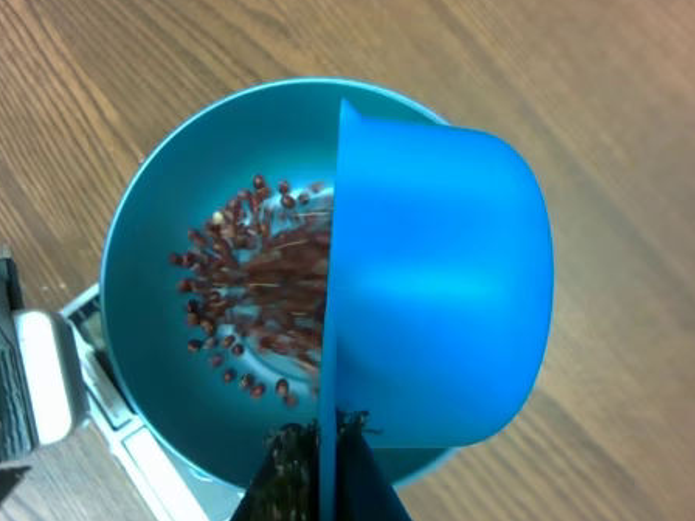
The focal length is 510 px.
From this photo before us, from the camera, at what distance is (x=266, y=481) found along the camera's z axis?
69mm

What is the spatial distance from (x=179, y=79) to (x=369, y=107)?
6.18 inches

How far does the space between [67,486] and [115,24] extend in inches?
11.07

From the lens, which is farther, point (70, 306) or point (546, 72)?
point (546, 72)

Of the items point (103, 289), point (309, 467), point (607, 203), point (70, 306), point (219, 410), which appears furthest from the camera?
point (607, 203)

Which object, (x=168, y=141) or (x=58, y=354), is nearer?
(x=58, y=354)

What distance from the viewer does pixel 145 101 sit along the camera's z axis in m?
0.31

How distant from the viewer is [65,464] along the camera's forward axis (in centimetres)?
28.2

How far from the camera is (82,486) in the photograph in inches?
11.05

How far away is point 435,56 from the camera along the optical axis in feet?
1.05

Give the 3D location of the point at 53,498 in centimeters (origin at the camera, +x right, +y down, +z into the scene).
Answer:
(-16.8, 13.6, 27.9)

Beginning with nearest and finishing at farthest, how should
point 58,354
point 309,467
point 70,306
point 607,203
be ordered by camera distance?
point 309,467
point 58,354
point 70,306
point 607,203

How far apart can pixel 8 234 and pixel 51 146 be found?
60 mm

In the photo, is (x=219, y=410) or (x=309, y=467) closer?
(x=309, y=467)

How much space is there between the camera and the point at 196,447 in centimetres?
19.6

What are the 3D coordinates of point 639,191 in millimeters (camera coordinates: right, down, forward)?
(180, -42, 313)

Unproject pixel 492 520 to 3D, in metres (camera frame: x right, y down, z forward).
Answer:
(0.083, 0.148, 0.286)

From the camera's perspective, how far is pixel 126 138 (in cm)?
30.5

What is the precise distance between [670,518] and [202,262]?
0.983ft

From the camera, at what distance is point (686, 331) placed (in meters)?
0.30

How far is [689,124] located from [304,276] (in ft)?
0.86

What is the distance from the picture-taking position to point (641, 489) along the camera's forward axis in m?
0.29

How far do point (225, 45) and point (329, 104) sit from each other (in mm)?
136
